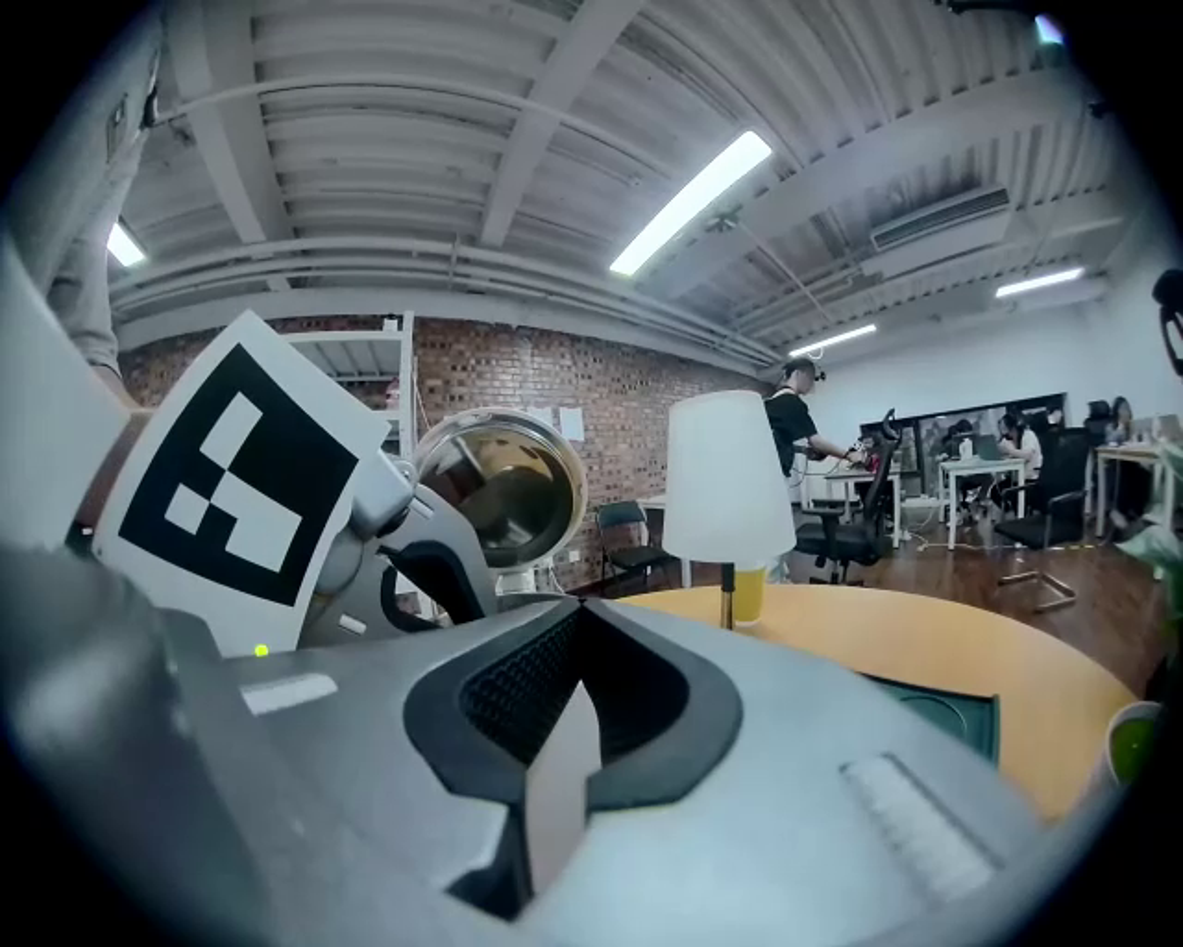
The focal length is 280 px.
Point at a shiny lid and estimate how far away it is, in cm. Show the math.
Position in the image: (501, 485)
Endpoints: (454, 415), (563, 545)
Apparent size = √((563 - 454)² + (545 - 415)²) = 170 px
Real size ≈ 12.2 cm
Distance from the camera = focal length × real size / apparent size = 280 × 12.2 / 170 = 20.1 cm
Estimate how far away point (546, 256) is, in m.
2.15
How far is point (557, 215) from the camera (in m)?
1.70
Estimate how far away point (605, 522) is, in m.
2.26
